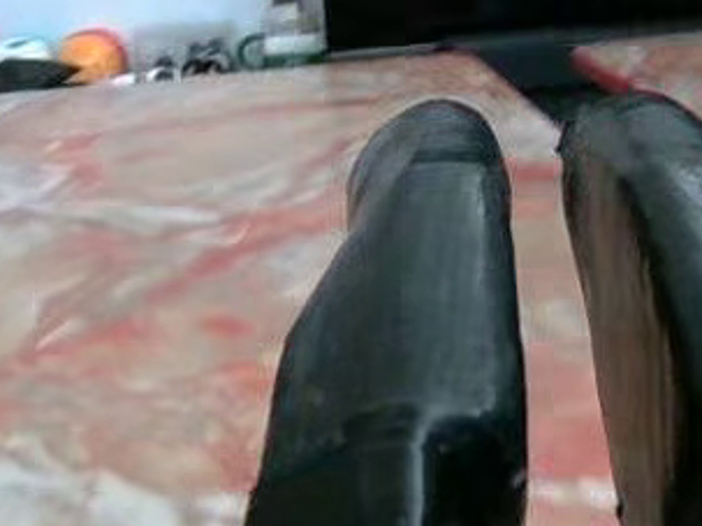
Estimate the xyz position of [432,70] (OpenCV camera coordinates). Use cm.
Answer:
(8.0, -19.1, 90.1)

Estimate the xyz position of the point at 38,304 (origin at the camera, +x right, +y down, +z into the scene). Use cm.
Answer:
(-16.3, 2.0, 49.9)

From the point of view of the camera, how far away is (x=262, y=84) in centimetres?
89.5

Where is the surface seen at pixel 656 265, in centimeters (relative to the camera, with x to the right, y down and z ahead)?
(2.3, 0.0, 6.8)

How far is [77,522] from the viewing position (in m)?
0.344

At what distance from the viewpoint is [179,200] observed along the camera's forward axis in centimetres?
62.1

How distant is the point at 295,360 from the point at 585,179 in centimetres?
3.5

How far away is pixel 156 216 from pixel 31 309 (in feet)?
0.408

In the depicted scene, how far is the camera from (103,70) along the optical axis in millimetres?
1353

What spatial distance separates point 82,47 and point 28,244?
0.885 meters

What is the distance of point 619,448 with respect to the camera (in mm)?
80

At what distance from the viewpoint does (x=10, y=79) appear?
118.5 cm

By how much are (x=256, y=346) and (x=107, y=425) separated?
0.257 feet

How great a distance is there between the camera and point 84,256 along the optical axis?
55.1 centimetres

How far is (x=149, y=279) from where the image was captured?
0.518 meters

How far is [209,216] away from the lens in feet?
1.945
